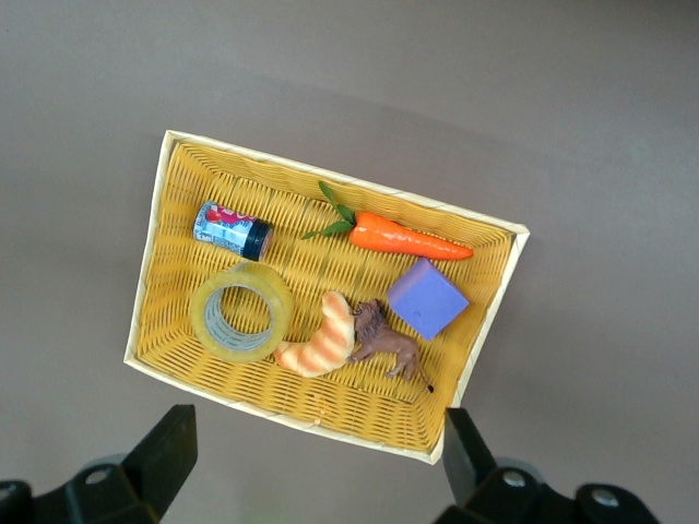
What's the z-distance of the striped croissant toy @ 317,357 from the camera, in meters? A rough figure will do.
0.50 m
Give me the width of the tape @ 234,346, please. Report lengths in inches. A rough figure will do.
5 in
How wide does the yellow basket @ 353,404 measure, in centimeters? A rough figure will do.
38 cm
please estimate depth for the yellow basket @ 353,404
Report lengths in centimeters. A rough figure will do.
52 cm
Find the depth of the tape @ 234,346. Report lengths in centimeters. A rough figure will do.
50 cm
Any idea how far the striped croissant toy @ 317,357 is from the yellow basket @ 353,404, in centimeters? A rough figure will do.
8 cm
